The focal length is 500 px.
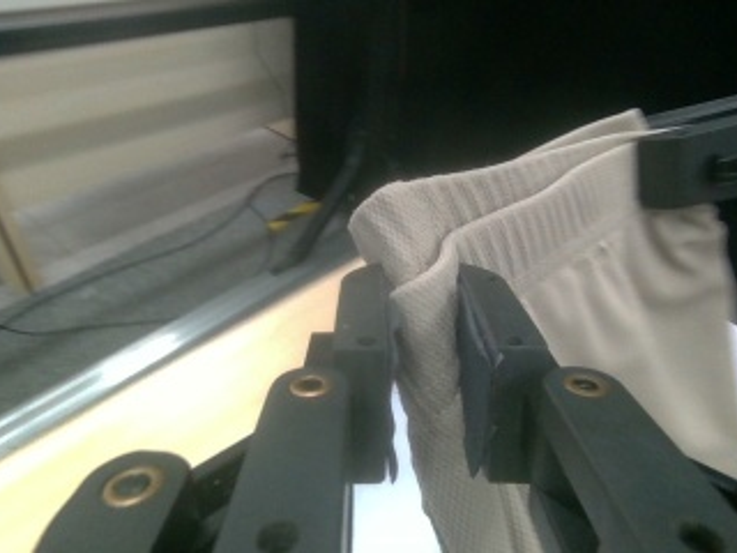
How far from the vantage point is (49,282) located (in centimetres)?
136.5

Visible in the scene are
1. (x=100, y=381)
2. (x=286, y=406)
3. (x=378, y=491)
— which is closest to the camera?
(x=286, y=406)

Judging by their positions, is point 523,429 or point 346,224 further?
point 346,224

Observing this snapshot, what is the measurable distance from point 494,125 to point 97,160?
1.031m

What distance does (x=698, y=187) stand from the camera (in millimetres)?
147

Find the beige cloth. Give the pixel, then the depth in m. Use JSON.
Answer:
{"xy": [526, 266], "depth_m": 0.133}

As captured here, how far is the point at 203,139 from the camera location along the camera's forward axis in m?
1.530

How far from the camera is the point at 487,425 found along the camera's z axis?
7.7 cm

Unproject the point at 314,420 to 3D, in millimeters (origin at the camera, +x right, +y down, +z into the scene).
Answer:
(-7, 18, 62)

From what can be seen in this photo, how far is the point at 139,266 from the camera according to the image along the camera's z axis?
1.457 metres

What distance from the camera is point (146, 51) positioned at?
127.5 cm

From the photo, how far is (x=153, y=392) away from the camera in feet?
1.211

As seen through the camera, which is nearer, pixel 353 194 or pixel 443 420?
pixel 443 420

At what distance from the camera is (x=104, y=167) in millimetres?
1334

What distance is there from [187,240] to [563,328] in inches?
61.24

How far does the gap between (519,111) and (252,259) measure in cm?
86.2

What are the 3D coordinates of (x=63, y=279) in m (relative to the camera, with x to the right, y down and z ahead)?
(-0.845, 0.009, 1.381)

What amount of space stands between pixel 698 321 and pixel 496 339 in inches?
5.23
